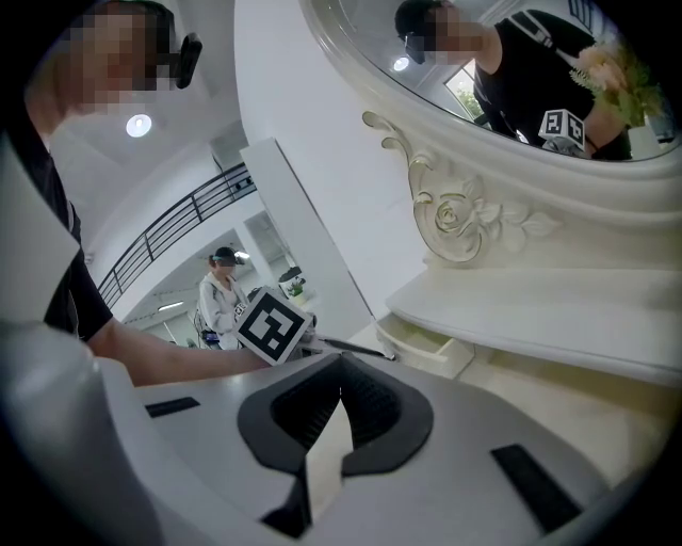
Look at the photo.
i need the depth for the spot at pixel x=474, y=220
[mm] 171
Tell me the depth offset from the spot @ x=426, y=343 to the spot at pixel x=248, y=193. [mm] 2330
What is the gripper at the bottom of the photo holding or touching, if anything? a thin, flat, cream-coloured piece
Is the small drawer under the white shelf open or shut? open
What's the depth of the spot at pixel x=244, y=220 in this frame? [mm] 2536
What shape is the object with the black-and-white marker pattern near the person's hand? a cube
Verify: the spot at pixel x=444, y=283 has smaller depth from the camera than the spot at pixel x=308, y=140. yes
